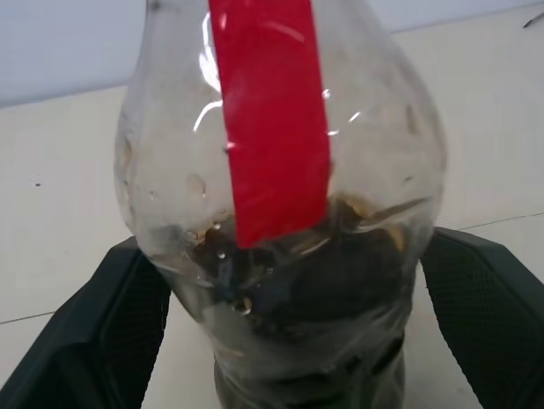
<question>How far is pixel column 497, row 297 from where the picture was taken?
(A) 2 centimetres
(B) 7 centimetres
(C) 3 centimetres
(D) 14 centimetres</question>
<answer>B</answer>
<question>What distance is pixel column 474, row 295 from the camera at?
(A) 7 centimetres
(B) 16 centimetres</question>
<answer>A</answer>
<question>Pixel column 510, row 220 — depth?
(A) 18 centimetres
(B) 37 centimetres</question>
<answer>A</answer>
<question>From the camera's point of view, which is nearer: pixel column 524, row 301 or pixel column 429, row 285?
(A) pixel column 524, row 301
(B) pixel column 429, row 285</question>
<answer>A</answer>
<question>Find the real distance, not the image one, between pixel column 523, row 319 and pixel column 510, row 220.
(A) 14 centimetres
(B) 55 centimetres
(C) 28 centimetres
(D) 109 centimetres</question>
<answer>A</answer>
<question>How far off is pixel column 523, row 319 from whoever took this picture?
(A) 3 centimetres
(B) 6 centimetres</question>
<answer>B</answer>
